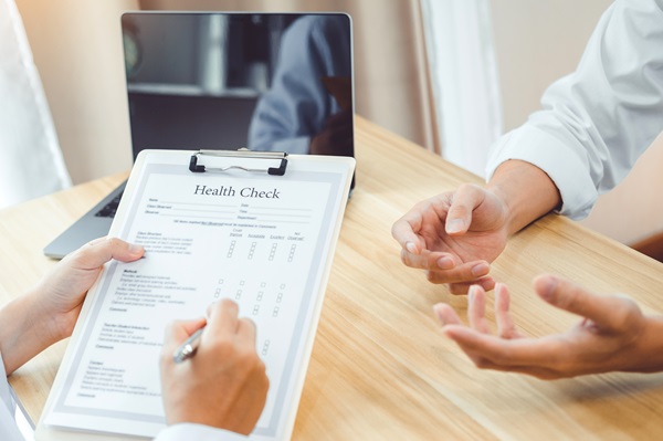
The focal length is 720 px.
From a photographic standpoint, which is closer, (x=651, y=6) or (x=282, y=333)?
(x=282, y=333)

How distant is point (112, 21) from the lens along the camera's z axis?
145 cm

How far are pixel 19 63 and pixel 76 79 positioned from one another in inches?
4.4

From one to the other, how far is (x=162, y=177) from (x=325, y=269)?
0.75ft

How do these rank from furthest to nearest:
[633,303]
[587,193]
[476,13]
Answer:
[476,13], [587,193], [633,303]

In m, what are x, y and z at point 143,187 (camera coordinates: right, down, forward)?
(-0.21, -0.04, 0.80)

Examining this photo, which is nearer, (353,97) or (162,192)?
(162,192)

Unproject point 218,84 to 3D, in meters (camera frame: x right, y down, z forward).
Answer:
(-0.17, -0.20, 1.06)

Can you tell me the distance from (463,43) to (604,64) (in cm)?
98

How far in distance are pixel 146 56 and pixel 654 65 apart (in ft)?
2.46

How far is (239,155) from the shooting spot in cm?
80

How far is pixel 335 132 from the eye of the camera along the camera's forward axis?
1.03 metres

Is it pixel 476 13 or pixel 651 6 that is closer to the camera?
pixel 651 6

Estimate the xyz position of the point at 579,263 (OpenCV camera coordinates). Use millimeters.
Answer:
(298, 52, 860)

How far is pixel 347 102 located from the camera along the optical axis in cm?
102

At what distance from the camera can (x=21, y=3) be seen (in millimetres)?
1374

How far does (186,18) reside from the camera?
1063 mm

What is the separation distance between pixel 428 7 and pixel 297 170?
1.29 meters

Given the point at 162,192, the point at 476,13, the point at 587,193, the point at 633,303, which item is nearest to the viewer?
the point at 633,303

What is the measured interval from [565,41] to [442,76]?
35 cm

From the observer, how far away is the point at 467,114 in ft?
6.87

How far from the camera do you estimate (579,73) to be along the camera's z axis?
1066 millimetres

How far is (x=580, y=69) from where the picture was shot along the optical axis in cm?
107
